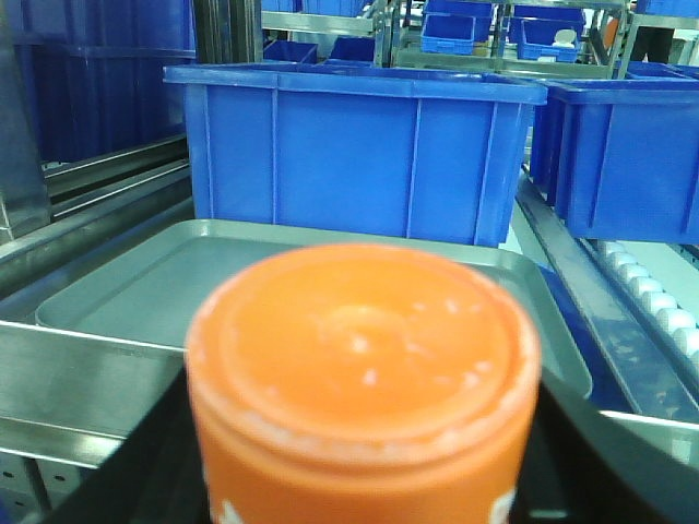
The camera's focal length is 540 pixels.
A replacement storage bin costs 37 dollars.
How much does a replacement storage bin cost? A replacement storage bin costs 37 dollars.
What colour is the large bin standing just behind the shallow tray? The bin behind the tray is blue.
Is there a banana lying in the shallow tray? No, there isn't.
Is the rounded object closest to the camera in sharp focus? No, the closest object is blurry, while the things behind it look sharper.
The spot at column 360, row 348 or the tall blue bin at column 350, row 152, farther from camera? The tall blue bin
